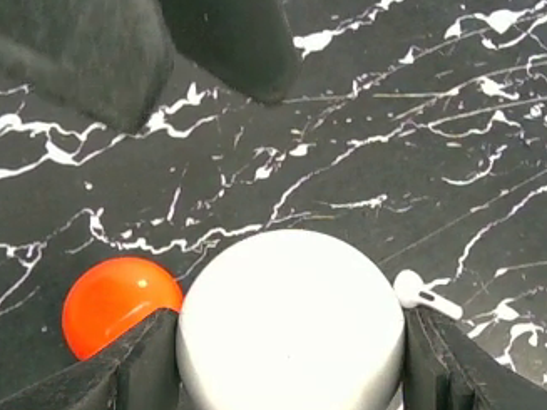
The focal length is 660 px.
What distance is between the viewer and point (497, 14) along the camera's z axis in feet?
1.209

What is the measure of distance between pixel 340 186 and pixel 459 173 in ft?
0.197

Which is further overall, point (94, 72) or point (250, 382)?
point (250, 382)

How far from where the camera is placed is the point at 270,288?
0.135 m

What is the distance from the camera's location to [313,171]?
0.322 m

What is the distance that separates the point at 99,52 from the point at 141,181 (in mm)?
240

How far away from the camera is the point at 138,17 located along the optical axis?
83 millimetres

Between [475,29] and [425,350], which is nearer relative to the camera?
[425,350]

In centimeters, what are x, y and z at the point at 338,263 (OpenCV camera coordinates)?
(1.4, 1.2, 13.7)

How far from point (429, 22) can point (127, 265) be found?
21.2 cm

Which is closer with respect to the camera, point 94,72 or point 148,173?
point 94,72

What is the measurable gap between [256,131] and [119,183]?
0.232 ft

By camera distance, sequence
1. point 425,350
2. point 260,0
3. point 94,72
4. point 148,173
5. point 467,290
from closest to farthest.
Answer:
point 94,72 → point 425,350 → point 260,0 → point 467,290 → point 148,173

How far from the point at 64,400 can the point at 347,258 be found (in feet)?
0.219

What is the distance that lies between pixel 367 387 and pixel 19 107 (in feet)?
0.878

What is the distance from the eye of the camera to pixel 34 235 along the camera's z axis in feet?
1.011

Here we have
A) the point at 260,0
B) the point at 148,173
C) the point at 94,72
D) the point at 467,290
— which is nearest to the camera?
the point at 94,72

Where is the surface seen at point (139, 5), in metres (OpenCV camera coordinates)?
(-0.016, -0.024, 0.083)

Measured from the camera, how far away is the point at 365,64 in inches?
13.86

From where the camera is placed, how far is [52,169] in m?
0.324

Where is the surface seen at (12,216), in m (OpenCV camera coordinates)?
(-0.119, 0.006, 0.312)

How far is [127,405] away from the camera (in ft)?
0.338

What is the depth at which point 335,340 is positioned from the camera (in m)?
0.131
